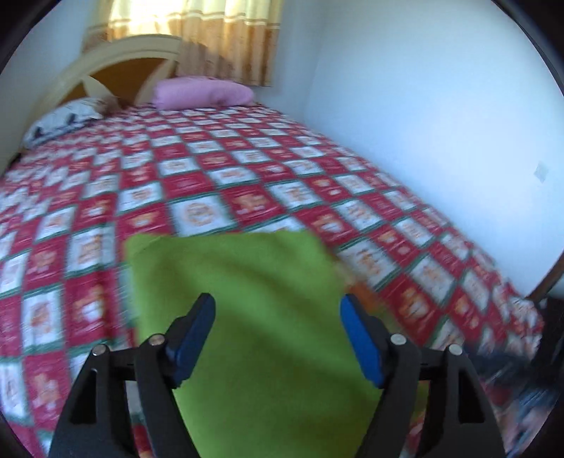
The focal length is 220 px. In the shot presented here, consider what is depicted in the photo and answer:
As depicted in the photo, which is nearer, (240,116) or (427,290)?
(427,290)

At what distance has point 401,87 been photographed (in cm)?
101.5

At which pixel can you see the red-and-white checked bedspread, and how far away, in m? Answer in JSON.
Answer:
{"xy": [246, 175], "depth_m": 0.434}

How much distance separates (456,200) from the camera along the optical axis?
94.5cm

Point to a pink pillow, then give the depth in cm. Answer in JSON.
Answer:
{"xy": [202, 92], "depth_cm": 88.2}

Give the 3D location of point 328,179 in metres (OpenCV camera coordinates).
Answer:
(0.128, -0.149, 0.499)

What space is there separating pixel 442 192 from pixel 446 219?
75.9 cm

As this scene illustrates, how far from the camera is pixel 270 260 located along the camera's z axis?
249 mm

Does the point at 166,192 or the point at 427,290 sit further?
the point at 166,192

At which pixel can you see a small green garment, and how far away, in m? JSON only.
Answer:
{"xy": [239, 282], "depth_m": 0.213}

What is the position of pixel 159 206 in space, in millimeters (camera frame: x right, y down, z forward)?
(-193, -57, 320)

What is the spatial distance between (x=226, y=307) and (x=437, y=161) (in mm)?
1435

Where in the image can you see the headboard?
[116, 59]

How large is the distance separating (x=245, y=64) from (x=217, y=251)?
1653 mm

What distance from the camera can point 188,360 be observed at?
0.226ft

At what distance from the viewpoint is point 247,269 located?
230 millimetres

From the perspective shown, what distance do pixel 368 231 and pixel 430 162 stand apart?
1160mm

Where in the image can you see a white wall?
(440, 105)

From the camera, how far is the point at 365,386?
145 millimetres

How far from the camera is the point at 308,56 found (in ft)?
4.75

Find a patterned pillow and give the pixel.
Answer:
(67, 117)

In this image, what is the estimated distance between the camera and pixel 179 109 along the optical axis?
0.87 m
